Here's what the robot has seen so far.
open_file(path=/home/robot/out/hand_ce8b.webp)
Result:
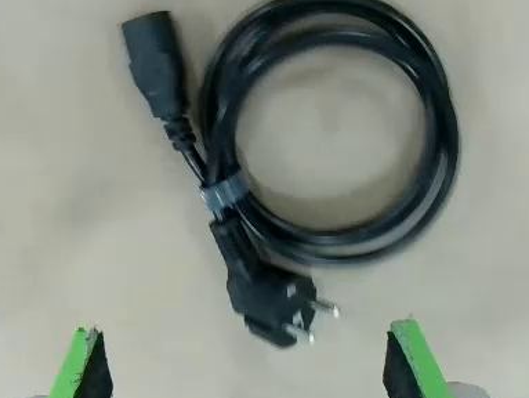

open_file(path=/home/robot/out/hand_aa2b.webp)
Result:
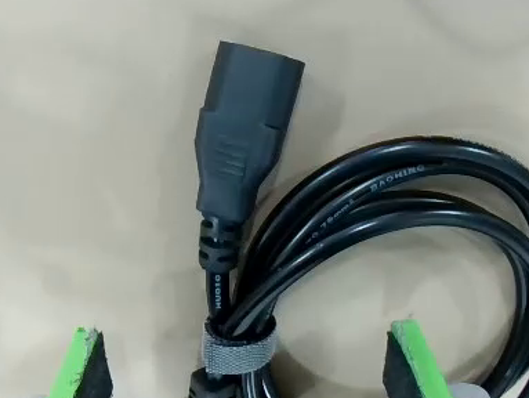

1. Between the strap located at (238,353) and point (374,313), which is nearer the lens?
the strap located at (238,353)
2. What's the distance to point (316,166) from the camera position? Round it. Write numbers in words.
fifteen centimetres
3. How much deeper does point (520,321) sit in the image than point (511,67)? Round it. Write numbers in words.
two centimetres
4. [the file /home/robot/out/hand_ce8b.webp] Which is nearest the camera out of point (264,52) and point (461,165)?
point (264,52)
